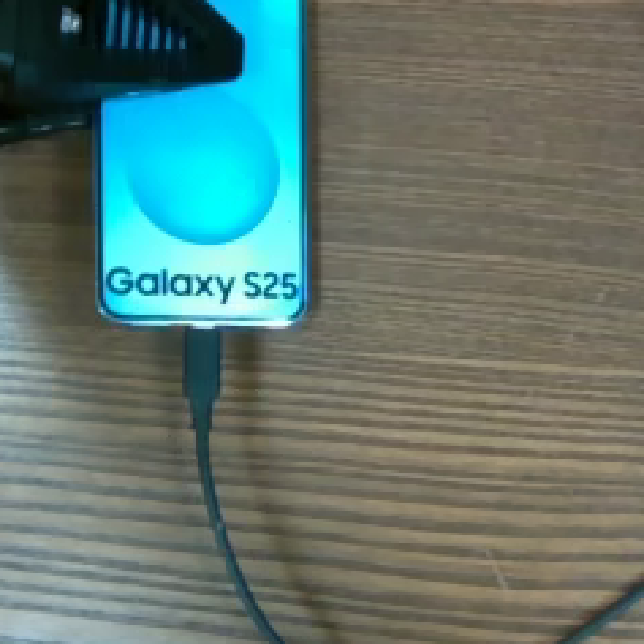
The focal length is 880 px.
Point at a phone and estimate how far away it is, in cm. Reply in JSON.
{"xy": [199, 194], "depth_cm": 27.8}
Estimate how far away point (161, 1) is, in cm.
26.2
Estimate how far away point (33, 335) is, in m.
0.319
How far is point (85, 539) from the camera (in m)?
0.319
